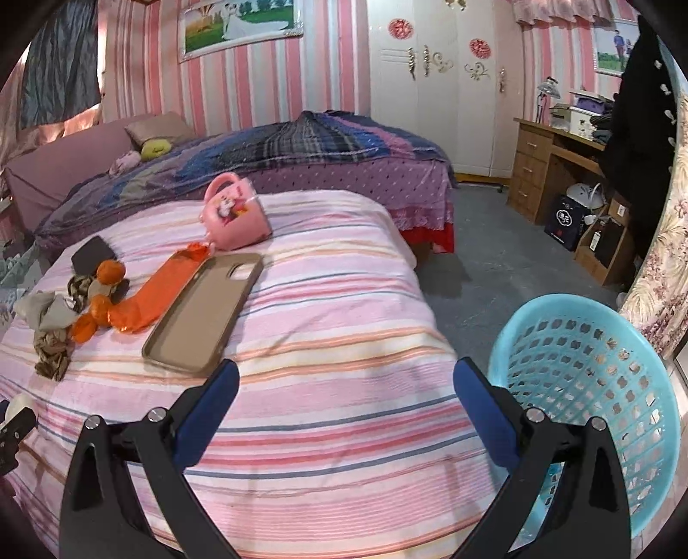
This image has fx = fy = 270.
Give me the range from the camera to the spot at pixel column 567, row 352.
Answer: That's 218 mm.
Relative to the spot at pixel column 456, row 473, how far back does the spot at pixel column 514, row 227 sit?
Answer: It's 1378 mm farther away.
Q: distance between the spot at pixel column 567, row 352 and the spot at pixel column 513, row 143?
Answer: My estimate is 2670 mm.
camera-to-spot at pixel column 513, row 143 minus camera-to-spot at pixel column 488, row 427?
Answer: Close to 1894 mm.
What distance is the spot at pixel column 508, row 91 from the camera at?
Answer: 1653 mm.
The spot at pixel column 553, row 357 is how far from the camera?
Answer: About 229 mm from the camera.
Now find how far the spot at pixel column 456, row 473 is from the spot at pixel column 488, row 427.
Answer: Looks like 65 mm.
